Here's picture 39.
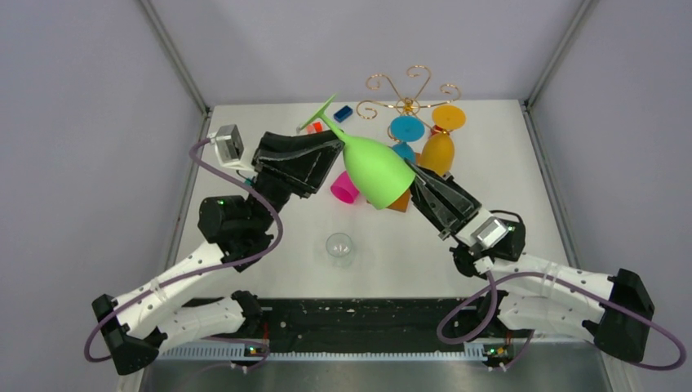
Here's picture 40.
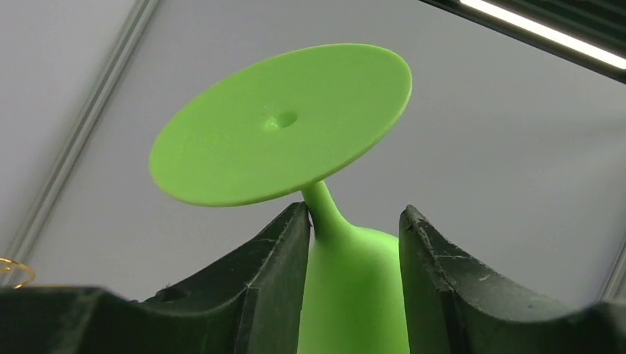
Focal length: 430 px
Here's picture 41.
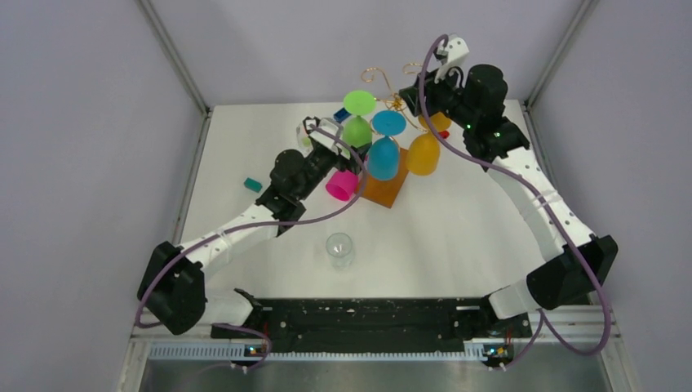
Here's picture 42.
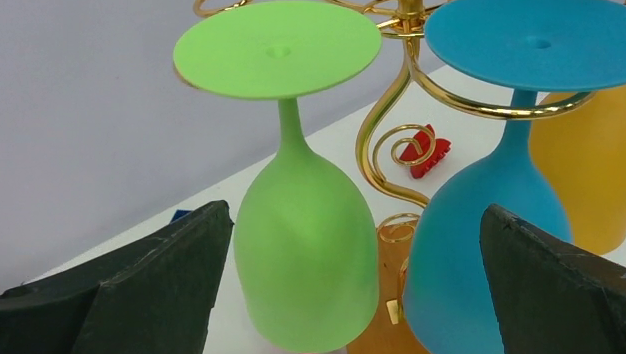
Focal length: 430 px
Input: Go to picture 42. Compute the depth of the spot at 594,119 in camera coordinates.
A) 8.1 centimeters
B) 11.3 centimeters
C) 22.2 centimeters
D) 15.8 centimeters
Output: C) 22.2 centimeters
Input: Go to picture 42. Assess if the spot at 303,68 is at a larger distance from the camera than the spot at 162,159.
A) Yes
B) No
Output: B) No
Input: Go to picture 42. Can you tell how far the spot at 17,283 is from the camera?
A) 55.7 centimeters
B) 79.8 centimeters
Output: A) 55.7 centimeters
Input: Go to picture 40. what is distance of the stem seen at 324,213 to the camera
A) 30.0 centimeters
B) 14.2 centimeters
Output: B) 14.2 centimeters
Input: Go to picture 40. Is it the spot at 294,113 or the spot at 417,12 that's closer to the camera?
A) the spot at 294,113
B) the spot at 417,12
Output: A) the spot at 294,113
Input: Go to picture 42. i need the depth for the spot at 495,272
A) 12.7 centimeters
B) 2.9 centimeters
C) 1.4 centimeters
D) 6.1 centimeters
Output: A) 12.7 centimeters
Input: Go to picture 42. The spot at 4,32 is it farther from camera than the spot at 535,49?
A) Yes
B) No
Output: A) Yes
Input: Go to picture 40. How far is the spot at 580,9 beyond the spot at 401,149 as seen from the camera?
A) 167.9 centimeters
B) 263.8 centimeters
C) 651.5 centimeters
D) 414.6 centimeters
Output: A) 167.9 centimeters
